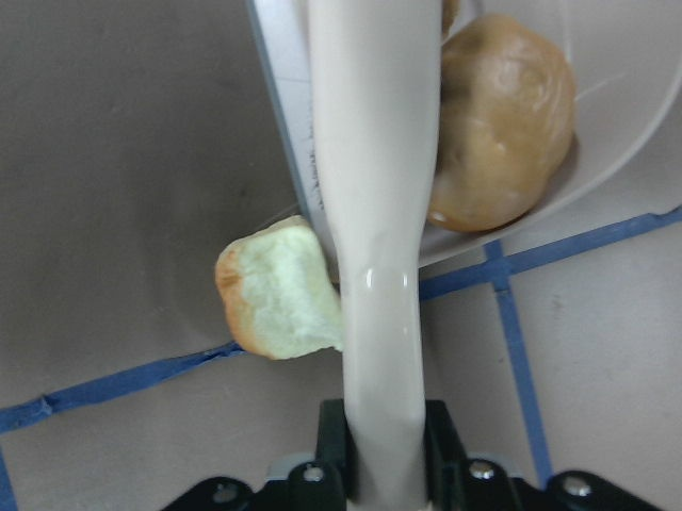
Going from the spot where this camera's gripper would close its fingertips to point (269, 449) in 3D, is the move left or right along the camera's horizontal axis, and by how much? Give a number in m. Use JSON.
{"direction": "left", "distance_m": 0.049}

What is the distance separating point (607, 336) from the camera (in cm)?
29.1

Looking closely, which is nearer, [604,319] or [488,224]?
[488,224]

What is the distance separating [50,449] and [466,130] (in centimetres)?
22.0

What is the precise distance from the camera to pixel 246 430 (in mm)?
236

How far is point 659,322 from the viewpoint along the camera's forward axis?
0.30 metres

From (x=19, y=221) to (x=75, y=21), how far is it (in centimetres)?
9.2

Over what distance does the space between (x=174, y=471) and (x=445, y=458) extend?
6.08 inches

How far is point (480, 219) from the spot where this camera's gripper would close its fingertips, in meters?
0.09

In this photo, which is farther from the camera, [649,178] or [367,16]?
[649,178]

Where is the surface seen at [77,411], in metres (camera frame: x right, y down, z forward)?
(-0.117, 0.068, 0.217)

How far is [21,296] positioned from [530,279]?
0.25 metres

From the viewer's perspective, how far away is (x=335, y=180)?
13.8 cm

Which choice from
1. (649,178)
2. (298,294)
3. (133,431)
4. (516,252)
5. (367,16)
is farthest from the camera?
(649,178)

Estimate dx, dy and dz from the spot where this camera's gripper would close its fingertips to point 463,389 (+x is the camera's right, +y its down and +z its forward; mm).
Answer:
(52, 13, 106)

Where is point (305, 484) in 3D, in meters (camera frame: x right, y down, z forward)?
(-0.009, 0.051, 0.110)

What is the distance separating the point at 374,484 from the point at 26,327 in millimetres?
168

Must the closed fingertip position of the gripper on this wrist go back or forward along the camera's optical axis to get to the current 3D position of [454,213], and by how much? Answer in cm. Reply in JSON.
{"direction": "forward", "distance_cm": 3.9}

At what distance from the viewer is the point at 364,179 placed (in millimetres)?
135

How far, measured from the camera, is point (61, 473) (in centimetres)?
21.5

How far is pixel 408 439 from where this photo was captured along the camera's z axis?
0.13 meters

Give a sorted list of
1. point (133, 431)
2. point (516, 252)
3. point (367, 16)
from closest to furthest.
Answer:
point (367, 16), point (133, 431), point (516, 252)

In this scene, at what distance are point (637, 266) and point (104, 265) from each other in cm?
29.4

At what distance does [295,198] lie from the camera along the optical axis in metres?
0.24

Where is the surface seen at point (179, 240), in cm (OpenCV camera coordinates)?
(-7.5, -0.8, 22.6)

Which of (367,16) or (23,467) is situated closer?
(367,16)

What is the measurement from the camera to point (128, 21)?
223mm
